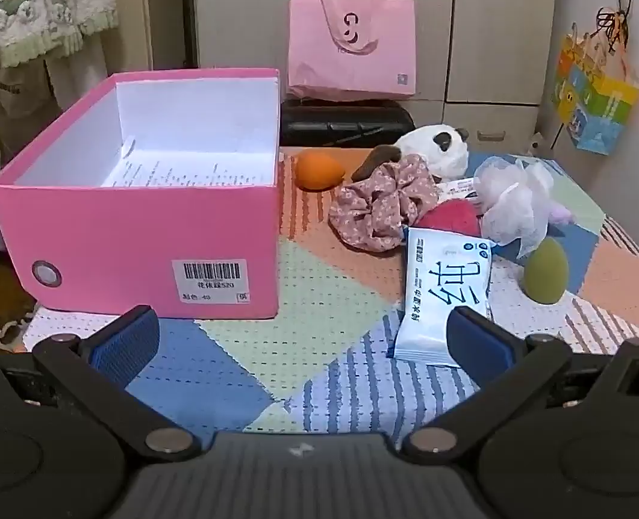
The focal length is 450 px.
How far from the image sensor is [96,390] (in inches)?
2.92

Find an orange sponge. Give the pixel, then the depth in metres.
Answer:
(318,171), 0.464 metres

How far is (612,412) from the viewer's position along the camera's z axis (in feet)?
0.20

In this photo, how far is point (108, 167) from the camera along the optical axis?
474mm

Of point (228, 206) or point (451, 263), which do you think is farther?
point (451, 263)

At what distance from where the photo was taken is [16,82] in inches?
42.36

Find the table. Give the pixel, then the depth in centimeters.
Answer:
(330, 304), 34.3 centimeters

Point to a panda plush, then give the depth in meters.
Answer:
[435,149], 0.431 meters

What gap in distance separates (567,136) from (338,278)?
3.673ft

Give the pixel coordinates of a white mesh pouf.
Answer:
(515, 202)

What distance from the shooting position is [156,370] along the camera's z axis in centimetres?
27.9

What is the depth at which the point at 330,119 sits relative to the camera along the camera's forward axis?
103.5 cm

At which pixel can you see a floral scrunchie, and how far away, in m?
[382,207], 0.384 m

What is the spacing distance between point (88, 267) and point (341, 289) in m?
0.19

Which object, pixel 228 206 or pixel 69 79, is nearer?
pixel 228 206

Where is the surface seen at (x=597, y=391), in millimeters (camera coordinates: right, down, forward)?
(52, 26, 70)

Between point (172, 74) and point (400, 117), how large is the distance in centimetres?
70.8

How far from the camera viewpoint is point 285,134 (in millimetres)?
1027

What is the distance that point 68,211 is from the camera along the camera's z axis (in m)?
0.26

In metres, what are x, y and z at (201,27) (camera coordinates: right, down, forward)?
(-0.307, -0.600, 1.035)

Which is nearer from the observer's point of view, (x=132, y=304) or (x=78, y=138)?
(x=132, y=304)

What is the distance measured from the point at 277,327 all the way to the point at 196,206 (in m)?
0.11
